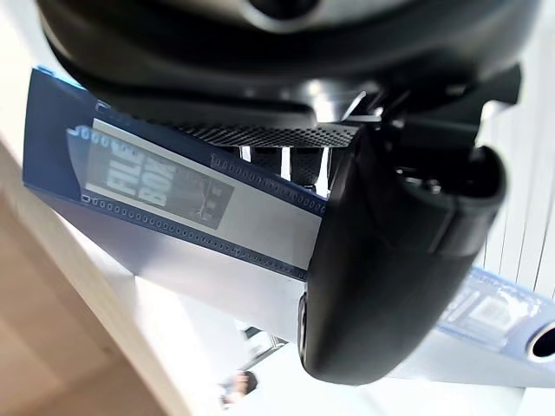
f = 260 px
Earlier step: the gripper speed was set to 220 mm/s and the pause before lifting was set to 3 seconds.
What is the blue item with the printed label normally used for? It is normally used for storing papers and documents.
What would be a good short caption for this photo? Black gripper over a blue file box
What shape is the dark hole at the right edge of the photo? Round or oval
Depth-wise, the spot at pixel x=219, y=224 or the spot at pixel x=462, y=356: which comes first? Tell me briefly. The spot at pixel x=219, y=224 is closer to the camera.
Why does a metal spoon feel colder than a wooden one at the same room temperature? Metal conducts heat away from your hand faster than wood does.
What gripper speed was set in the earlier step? The gripper speed was set to 220 mm/s.
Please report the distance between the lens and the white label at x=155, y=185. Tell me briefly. 84 millimeters or so.
